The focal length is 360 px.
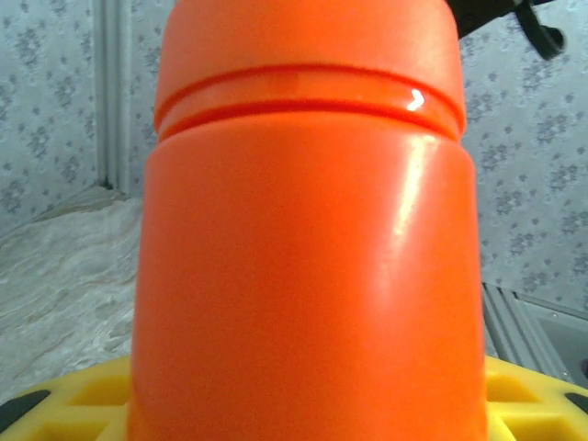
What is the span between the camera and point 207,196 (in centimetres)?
4.9

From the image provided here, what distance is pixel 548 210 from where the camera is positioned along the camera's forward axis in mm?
599

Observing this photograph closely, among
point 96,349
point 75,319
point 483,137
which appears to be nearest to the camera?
point 96,349

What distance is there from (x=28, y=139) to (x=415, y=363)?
620mm

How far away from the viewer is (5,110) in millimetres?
459

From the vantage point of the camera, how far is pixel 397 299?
0.047 m

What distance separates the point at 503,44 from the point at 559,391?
0.582 metres

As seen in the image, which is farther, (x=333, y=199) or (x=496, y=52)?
(x=496, y=52)

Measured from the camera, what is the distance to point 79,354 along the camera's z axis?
14.34 inches

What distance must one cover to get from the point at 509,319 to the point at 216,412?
0.677 m

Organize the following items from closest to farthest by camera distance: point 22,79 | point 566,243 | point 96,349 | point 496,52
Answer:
point 96,349, point 22,79, point 496,52, point 566,243

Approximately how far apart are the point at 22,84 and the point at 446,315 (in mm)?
603

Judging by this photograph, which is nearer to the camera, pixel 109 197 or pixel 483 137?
pixel 483 137

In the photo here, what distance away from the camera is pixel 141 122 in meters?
0.657

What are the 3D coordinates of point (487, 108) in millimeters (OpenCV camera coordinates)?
(290, -172, 548)

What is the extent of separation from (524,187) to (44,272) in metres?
0.714

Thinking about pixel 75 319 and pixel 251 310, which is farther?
pixel 75 319

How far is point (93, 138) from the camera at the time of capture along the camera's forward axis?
63.9 centimetres

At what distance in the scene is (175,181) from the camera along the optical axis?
0.172ft

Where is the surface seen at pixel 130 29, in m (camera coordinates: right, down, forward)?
(-0.276, -0.313, 0.585)

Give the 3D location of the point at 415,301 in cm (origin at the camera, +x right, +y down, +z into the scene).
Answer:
(1.6, 1.1, 4.8)

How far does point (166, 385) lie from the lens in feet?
0.164

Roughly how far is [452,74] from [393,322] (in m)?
0.040
